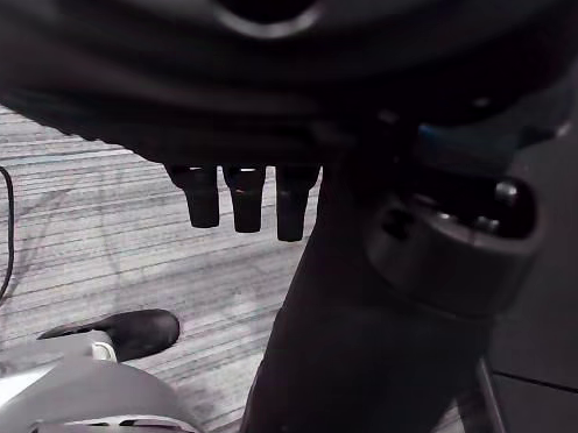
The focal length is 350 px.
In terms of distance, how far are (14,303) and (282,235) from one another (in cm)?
55.3

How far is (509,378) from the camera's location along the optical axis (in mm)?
404

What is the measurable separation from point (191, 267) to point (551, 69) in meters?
0.603

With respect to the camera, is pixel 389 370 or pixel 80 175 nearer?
pixel 389 370

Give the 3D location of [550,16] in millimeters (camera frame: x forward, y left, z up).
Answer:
(43, -32, 24)

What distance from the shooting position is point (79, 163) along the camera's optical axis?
0.607 meters

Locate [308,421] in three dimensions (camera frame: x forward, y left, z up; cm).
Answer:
(9.9, -0.6, -5.9)

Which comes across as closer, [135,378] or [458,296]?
[458,296]

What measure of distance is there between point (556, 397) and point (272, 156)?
447mm

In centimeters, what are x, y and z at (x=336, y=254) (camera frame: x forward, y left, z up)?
(7.4, -1.0, -0.8)

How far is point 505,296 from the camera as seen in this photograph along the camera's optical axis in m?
0.060

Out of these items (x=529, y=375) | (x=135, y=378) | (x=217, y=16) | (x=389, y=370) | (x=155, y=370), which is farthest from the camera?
(x=155, y=370)

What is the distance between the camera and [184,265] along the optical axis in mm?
604

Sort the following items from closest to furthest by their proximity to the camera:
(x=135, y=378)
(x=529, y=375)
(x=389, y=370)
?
(x=389, y=370), (x=135, y=378), (x=529, y=375)

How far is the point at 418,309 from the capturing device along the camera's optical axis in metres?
0.067

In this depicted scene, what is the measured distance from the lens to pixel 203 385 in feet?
1.834

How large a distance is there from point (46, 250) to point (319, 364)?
60.9 centimetres

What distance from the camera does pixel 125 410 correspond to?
15.3 cm

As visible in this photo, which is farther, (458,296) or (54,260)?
(54,260)

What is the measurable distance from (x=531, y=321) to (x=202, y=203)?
0.381m

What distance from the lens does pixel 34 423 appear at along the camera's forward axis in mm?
137

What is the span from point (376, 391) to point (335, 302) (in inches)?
0.98

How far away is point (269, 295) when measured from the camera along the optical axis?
0.634 m
